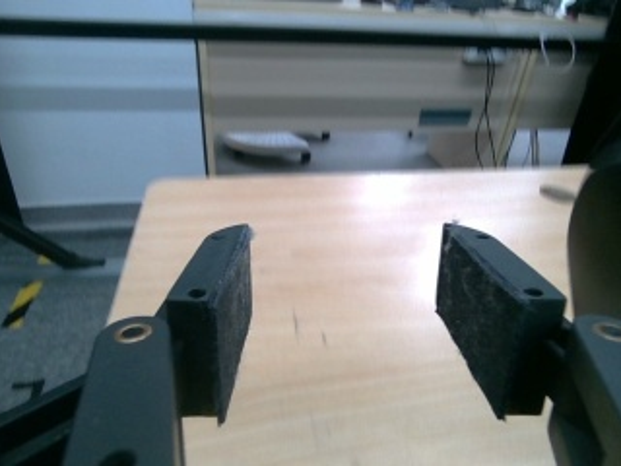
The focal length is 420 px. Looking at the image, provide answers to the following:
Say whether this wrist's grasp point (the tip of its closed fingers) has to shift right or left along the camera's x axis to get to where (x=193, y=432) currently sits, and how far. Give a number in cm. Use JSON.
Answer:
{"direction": "left", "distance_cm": 8.1}

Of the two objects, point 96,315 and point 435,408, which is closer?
point 435,408

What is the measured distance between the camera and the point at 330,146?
228.2 cm

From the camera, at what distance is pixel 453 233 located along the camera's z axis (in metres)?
0.097

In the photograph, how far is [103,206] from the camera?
148.3cm

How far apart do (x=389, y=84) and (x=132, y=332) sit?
5.308ft

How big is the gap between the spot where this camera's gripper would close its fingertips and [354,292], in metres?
0.275

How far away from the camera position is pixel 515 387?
75 mm

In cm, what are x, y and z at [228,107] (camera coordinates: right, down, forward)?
(-28.8, -43.6, 146.1)

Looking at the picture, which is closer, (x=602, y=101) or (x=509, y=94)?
(x=602, y=101)

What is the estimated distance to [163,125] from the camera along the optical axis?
54.38 inches

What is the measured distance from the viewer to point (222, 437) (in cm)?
25.9

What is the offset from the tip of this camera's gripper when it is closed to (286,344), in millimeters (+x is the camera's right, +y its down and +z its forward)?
(-27, 79, 213)

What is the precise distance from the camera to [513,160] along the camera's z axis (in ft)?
6.141

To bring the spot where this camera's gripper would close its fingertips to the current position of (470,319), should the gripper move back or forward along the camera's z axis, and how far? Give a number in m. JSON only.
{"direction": "back", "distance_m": 0.025}

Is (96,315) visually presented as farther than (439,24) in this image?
No

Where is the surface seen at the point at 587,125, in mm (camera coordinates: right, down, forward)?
(941, -367, 1438)

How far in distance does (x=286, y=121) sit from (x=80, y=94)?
0.679 m

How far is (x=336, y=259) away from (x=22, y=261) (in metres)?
1.319

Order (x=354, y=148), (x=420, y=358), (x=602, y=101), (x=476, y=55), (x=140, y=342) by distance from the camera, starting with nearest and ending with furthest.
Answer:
(x=140, y=342)
(x=420, y=358)
(x=602, y=101)
(x=476, y=55)
(x=354, y=148)

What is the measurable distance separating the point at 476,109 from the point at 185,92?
1.084 metres

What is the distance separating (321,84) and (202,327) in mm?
1531

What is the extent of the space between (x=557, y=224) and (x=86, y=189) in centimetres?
142.7

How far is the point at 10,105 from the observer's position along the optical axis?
1252 millimetres

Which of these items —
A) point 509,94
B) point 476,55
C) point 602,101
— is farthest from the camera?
point 509,94

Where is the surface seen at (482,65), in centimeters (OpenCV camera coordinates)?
(62.2, -60.8, 152.9)

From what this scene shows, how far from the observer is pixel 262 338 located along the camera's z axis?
0.330 metres
